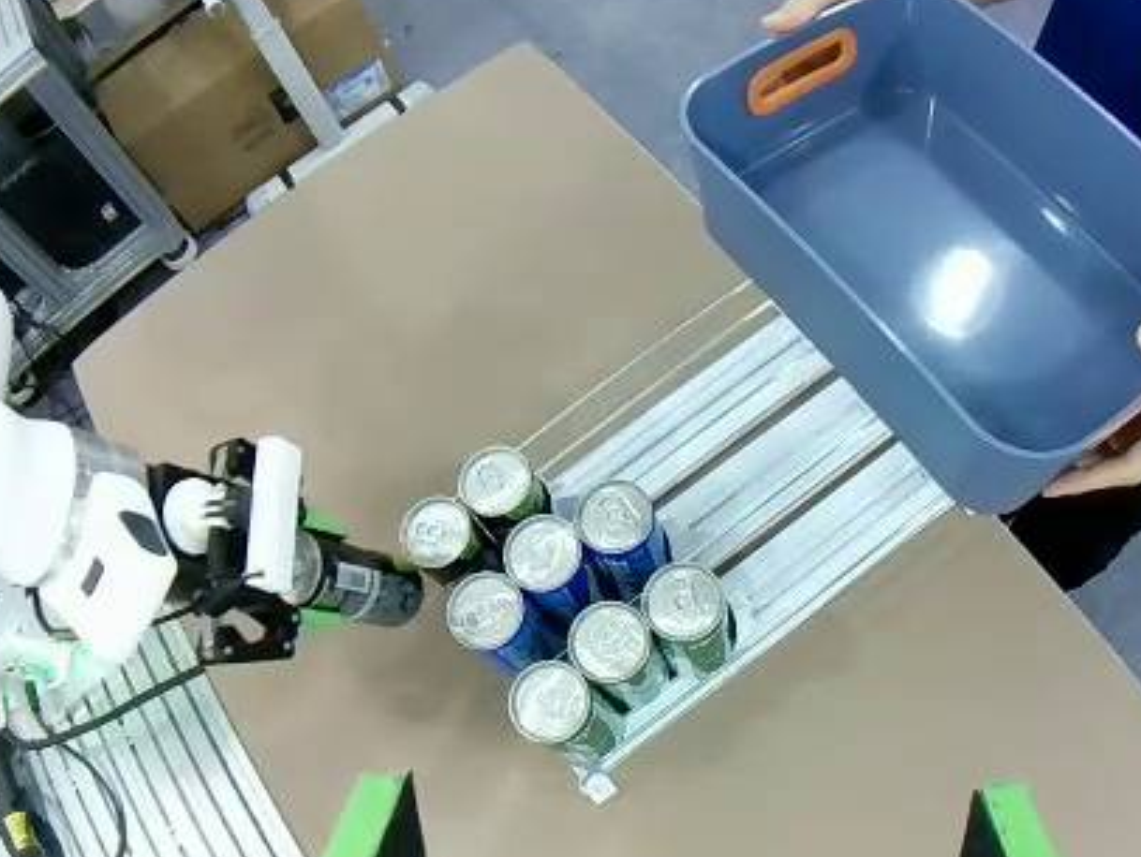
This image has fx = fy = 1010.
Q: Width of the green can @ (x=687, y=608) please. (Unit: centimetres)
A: 4.7 centimetres.
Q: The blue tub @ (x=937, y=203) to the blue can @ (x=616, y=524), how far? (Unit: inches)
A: 11.4 inches.
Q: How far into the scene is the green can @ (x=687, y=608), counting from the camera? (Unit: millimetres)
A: 629 millimetres.
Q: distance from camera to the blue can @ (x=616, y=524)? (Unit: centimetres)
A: 65.2 centimetres.
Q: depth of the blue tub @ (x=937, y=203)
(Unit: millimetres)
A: 596 millimetres.
